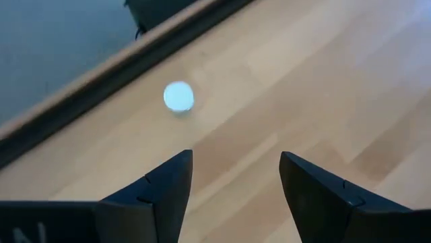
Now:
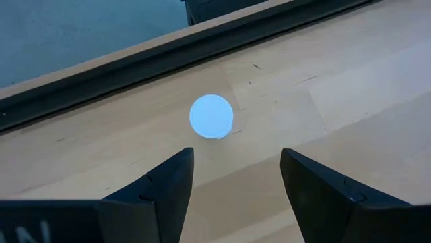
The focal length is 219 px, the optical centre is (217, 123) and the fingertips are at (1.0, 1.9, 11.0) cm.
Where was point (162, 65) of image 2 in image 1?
[134, 70]
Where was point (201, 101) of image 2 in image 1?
[169, 88]
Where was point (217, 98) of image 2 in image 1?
[180, 84]
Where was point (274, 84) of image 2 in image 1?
[220, 63]
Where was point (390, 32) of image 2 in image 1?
[290, 6]
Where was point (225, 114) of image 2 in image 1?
[188, 94]
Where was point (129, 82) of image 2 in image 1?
[112, 89]
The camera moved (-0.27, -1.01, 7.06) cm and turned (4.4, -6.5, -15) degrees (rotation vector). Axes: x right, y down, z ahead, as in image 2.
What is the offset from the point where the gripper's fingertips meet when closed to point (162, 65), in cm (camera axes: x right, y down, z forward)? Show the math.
Same point in image 1: (134, 70)
Lens distortion: small, but the shift is too small to rely on once the turn is undone
Depth ≈ 18.2 cm
Right of the camera = (x − centre x) × depth ÷ focal length = (162 − 217) × 18.2 ÷ 219 = -4.6 cm
Down from the camera = (y − centre y) × depth ÷ focal length = (65 − 123) × 18.2 ÷ 219 = -4.8 cm
From the fingertips = (right, down, depth) − fingertips = (-4.6, -4.8, 18.2) − (1.0, 1.9, 11.0) = (-5.6, -6.7, 7.2) cm
Is that point where the fingertips would close? no
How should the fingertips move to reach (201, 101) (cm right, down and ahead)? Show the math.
Same point in image 1: (169, 88)
Lens distortion: small
With the camera's turn undone = (169, 88) rotated by (-4.4, 6.5, 15) degrees = (203, 98)
Parallax in y = 98 − 101 = -3 px, too small to triangulate
Depth ≈ 13.1 cm
Right of the camera = (x − centre x) × depth ÷ focal length = (201 − 217) × 13.1 ÷ 219 = -1.0 cm
Down from the camera = (y − centre y) × depth ÷ focal length = (101 − 123) × 13.1 ÷ 219 = -1.3 cm
From the fingertips = (right, down, depth) − fingertips = (-1.0, -1.3, 13.1) − (1.0, 1.9, 11.0) = (-2.0, -3.2, 2.1) cm
Is that point where the fingertips would close? no
